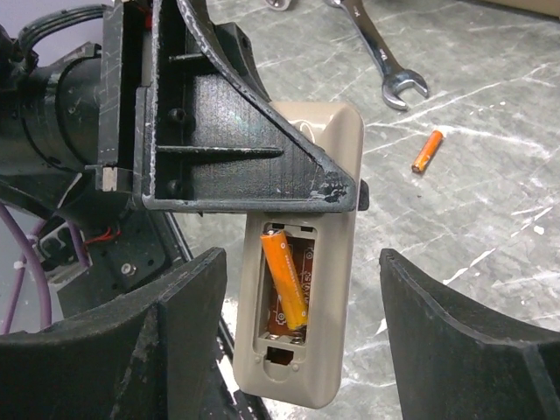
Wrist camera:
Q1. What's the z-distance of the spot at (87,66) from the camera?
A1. Depth: 18.6 centimeters.

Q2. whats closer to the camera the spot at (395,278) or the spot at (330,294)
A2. The spot at (395,278) is in front.

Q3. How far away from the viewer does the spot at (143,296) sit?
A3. The camera is 9.9 centimeters from the spot at (143,296).

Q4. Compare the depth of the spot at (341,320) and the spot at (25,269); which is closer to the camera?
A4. The spot at (341,320), by the look of it.

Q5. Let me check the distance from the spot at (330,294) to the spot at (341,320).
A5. My estimate is 1.4 centimeters.

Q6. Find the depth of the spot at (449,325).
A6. Approximately 7.0 centimeters.

